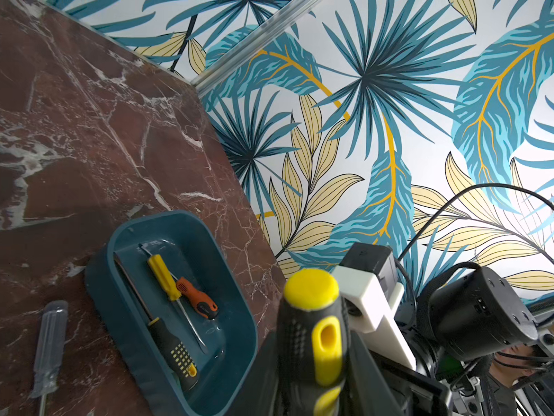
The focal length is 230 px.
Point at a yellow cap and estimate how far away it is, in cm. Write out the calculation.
Location: (309, 279)
Edges: (284, 289), (338, 289)
Size in the image = 338 - 284 = 54 px
Real size ≈ 1.6 cm
Depth = focal length · real size / size in the image = 230 · 1.6 / 54 = 6.8 cm
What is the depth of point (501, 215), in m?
0.627
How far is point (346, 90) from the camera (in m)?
0.677
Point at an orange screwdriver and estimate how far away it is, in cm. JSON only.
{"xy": [202, 304], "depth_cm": 37.0}
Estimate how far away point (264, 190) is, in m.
0.767
